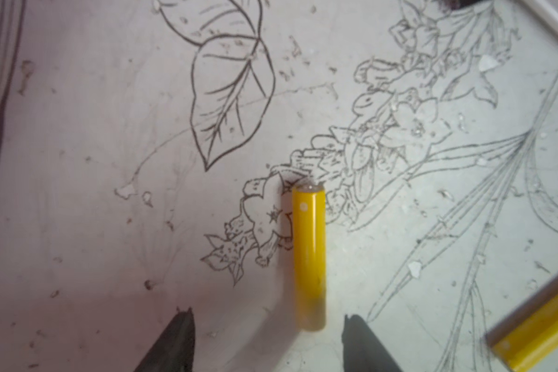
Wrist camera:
What's the offset between my fingertips and the battery seen at [307, 195], per axis of my own frame? Report lengths in cm. Answer in a sentence.
Go 1.4cm to the right, 3.3cm up and 2.0cm forward.
